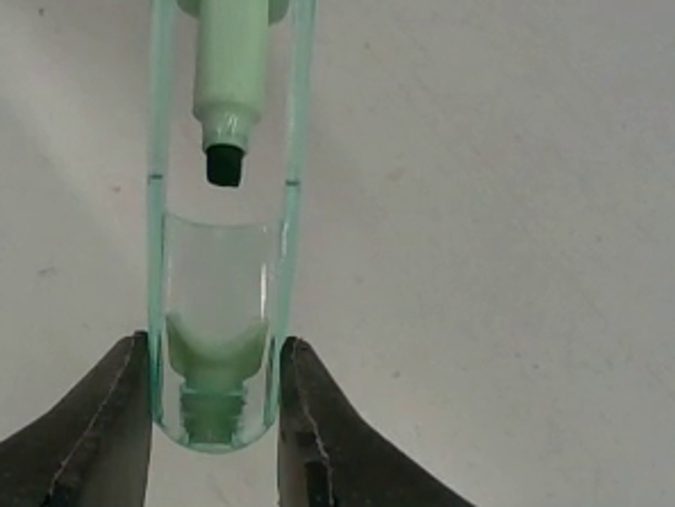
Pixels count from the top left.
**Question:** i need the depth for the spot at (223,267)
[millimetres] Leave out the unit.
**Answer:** 143

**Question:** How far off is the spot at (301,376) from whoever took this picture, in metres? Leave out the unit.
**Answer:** 0.13

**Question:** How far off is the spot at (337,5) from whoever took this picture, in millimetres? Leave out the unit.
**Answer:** 422

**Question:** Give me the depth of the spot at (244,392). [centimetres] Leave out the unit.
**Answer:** 14

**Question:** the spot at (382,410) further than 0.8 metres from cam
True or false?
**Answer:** False

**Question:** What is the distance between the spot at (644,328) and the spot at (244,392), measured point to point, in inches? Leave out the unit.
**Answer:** 11

